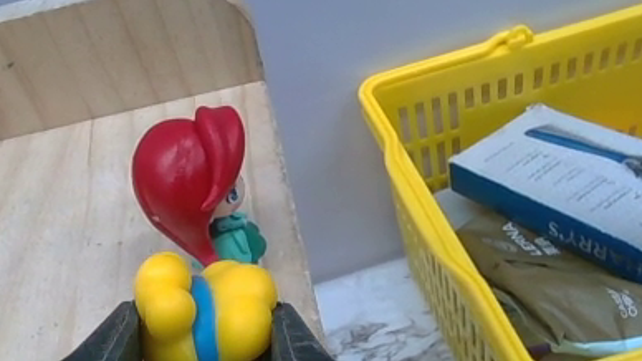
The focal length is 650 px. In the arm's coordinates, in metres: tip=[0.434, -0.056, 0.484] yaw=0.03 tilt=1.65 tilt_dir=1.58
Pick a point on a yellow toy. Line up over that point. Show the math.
Yellow toy: at (207, 320)
Where the gripper would land: (208, 318)
Offset right in the picture ~ 0.005 m
Offset up in the picture ~ -0.013 m
Picture right, in the arm's axes = (cos(yaw), sin(yaw)) = (cos(0.03), sin(0.03)) = (1.000, 0.030)
Picture up, in the arm's axes = (-sin(yaw), cos(yaw)) = (-0.030, 1.000)
Move = offset right * picture right + offset up * picture up = 0.005 * (1.000, 0.030) + (-0.013) * (-0.030, 1.000) = (0.005, -0.013) m
Target = tip + move = (0.434, -0.056) + (0.005, -0.013) = (0.439, -0.069) m
Length of the move = sqrt(0.005**2 + (-0.013)**2) = 0.014 m
Lined up to begin with (within 0.02 m)? 0.014 < 0.02, so yes
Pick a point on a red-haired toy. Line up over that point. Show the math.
Red-haired toy: at (189, 187)
Where the gripper would land: (208, 318)
Offset right in the picture ~ -0.006 m
Offset up in the picture ~ 0.043 m
Picture right, in the arm's axes = (cos(yaw), sin(yaw)) = (cos(0.03), sin(0.03)) = (1.000, 0.030)
Picture up, in the arm's axes = (-sin(yaw), cos(yaw)) = (-0.030, 1.000)
Move = offset right * picture right + offset up * picture up = -0.006 * (1.000, 0.030) + 0.043 * (-0.030, 1.000) = (-0.007, 0.043) m
Target = tip + move = (0.434, -0.056) + (-0.007, 0.043) = (0.427, -0.013) m
Length of the move = sqrt((-0.007)**2 + 0.043**2) = 0.044 m
Lined up to begin with (within 0.02 m)? 0.044 >= 0.02, so no
